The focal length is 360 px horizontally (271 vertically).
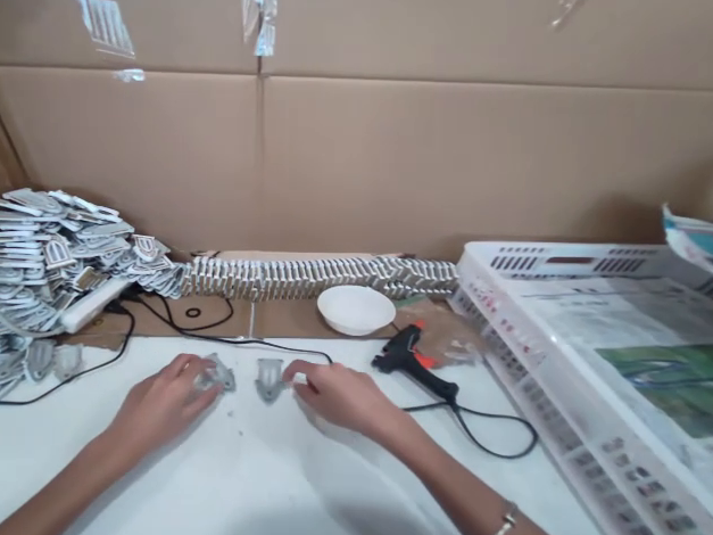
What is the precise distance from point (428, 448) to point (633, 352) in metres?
0.400

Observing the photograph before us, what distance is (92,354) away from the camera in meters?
0.458

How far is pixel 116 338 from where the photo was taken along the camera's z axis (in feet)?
1.578

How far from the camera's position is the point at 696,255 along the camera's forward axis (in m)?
0.565

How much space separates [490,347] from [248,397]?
0.357 meters

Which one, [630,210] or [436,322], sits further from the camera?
[630,210]

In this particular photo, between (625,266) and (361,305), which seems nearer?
(361,305)

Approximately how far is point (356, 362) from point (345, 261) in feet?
0.731

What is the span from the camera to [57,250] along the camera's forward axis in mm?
421

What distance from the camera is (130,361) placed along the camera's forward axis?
463 millimetres

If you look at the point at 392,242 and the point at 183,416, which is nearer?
the point at 183,416

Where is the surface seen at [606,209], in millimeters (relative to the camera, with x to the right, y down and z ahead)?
(419, -142, 722)

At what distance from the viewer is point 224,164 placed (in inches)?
19.20

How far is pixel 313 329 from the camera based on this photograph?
0.586 metres

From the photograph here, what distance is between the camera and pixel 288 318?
596 mm

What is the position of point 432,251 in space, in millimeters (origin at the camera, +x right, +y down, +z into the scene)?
(135, -43, 722)

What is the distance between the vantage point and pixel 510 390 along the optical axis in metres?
0.548

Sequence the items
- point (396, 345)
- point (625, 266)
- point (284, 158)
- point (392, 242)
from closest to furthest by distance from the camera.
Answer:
1. point (284, 158)
2. point (396, 345)
3. point (392, 242)
4. point (625, 266)

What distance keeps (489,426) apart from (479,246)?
32.6 centimetres

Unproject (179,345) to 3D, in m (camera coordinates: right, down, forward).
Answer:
(-0.260, 0.154, 0.504)

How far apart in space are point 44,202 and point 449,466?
59.5 centimetres

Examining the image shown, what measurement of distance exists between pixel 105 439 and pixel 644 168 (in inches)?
34.23

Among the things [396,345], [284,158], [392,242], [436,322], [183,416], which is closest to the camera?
[183,416]
